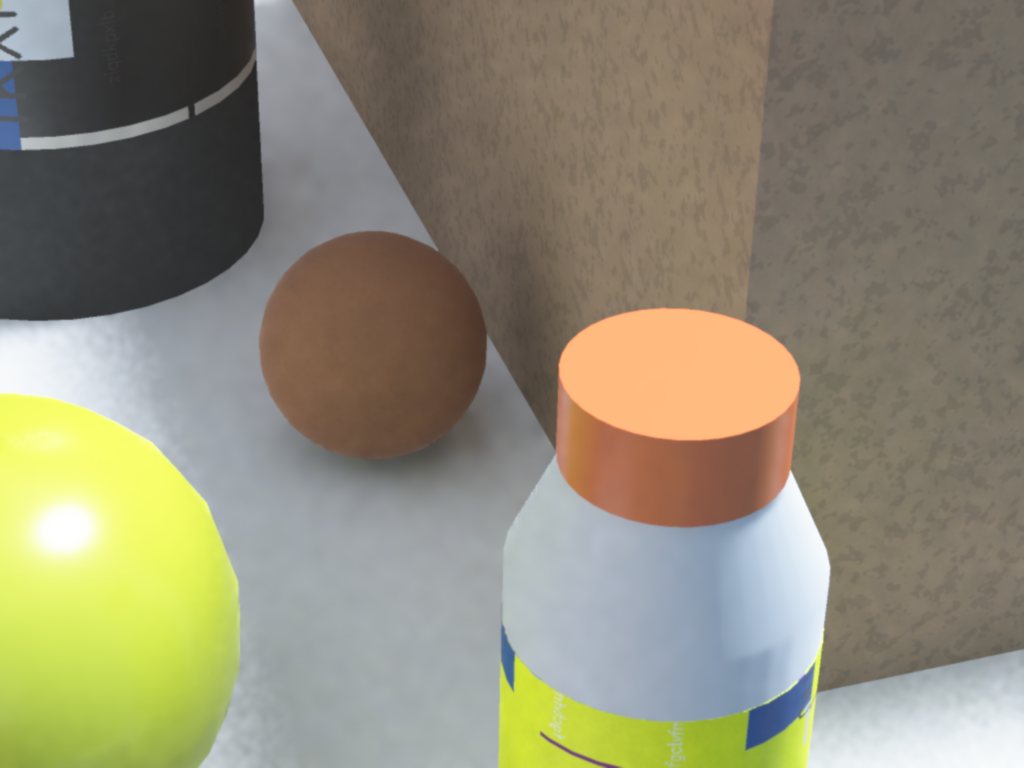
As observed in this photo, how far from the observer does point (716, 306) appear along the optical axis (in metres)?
0.336

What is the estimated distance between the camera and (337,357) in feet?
1.311

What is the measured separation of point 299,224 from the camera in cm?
50.2

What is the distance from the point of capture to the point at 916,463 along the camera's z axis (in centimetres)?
35.2

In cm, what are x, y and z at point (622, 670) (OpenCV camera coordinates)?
(1.4, 3.6, 27.9)

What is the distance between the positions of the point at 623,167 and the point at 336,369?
68mm

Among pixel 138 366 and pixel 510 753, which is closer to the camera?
pixel 510 753

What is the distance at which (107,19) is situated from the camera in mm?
433

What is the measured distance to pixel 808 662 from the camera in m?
0.290

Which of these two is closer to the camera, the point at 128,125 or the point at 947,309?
the point at 947,309

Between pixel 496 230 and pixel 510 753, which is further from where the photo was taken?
pixel 496 230

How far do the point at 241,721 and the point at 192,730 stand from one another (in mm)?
48

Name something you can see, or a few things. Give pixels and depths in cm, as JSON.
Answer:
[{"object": "ball", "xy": [373, 345], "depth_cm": 39.9}]

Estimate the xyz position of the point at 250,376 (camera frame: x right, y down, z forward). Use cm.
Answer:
(-5.3, -0.2, 44.9)

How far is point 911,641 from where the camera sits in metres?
0.373

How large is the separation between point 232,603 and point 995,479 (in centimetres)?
12.4

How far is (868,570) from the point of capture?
361mm

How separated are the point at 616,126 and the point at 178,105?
0.400ft
